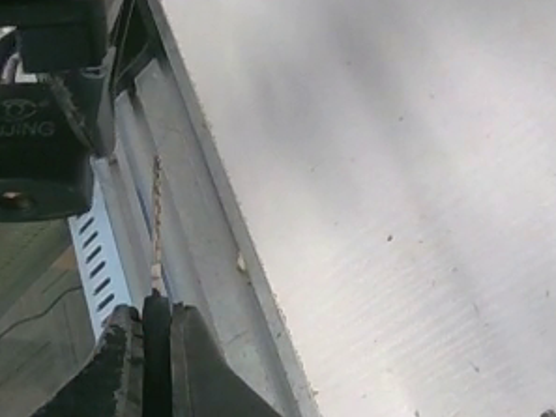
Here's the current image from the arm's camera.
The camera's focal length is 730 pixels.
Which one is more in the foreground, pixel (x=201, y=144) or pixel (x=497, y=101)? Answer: pixel (x=497, y=101)
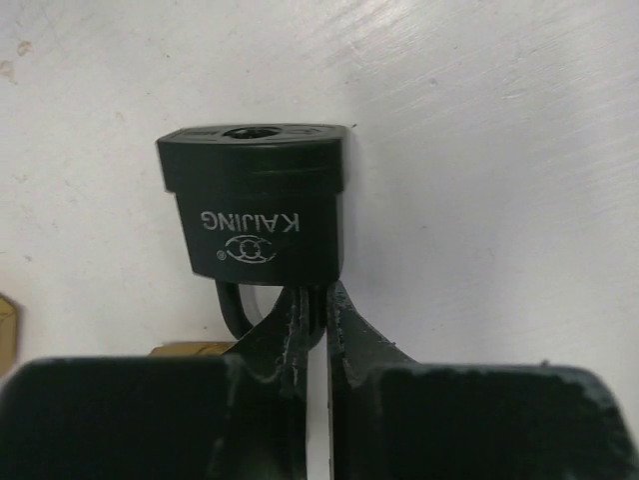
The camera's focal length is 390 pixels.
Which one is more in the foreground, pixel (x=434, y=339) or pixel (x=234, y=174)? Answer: pixel (x=234, y=174)
